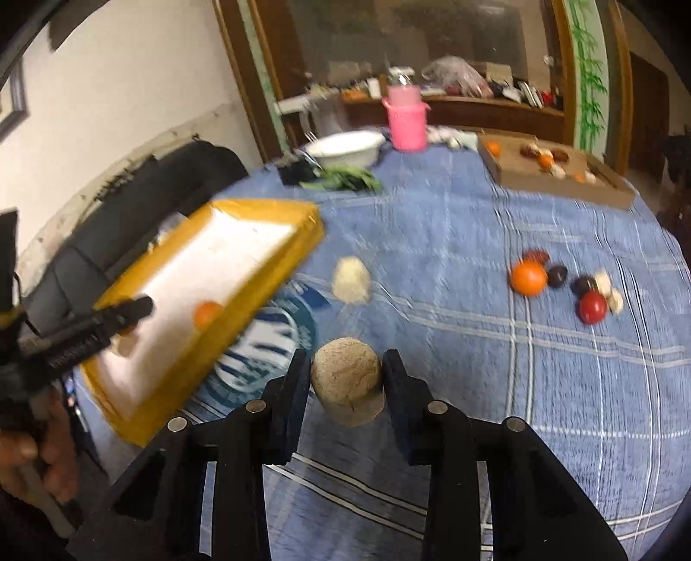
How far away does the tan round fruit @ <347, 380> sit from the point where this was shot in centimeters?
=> 10.6
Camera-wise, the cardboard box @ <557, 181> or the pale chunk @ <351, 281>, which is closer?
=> pale chunk
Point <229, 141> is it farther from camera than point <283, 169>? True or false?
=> True.
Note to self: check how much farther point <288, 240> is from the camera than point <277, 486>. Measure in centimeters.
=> 12.9
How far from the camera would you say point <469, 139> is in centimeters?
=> 45.7
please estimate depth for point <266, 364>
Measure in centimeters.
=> 20.3
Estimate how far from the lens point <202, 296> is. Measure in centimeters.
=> 28.2
